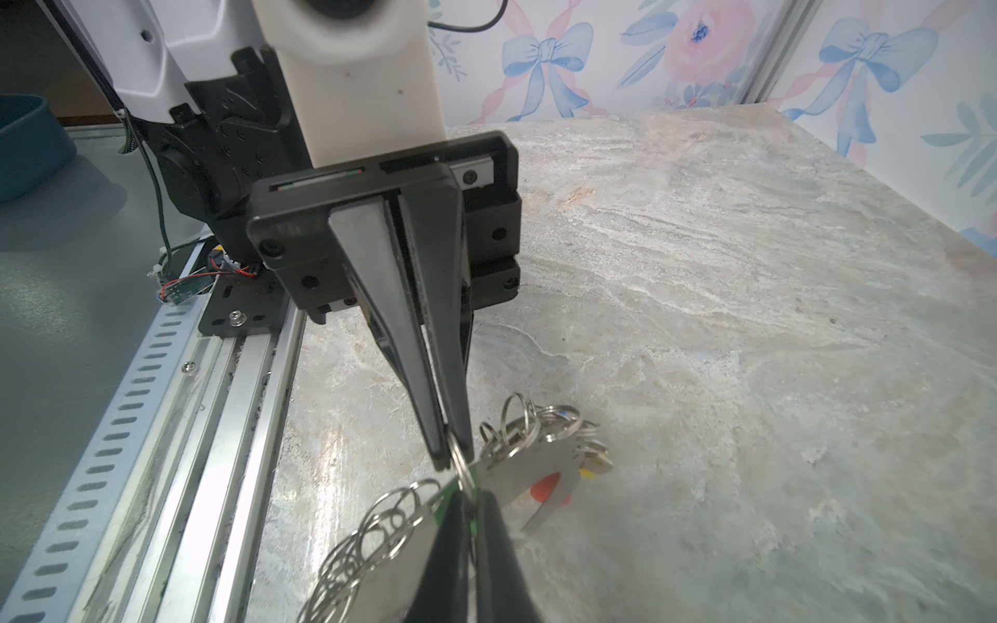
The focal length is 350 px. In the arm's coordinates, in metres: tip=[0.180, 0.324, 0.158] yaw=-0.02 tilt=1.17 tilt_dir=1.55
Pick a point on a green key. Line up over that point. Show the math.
Green key: pixel (468, 481)
Spot straight below the gripper: (465, 575)
Offset right in the image ~ 0.000 m
Offset up in the image ~ 0.005 m
Image right, in the arm's axes = (cos(yaw), sin(yaw)) = (cos(-0.02), sin(-0.02)) = (1.000, -0.020)
Image up, in the arm's axes = (-sin(yaw), cos(yaw)) = (0.020, 1.000)
Move = offset right * image right + offset up * image up = 0.000 * (1.000, -0.020) + 0.005 * (0.020, 1.000) = (0.000, 0.005) m
Target = tip + move = (0.180, 0.324) + (0.000, 0.005) = (0.180, 0.329) m
Length of the move = sqrt(0.000**2 + 0.005**2) = 0.005 m
Lined up before moving (within 0.02 m)? 0.005 < 0.02, so yes
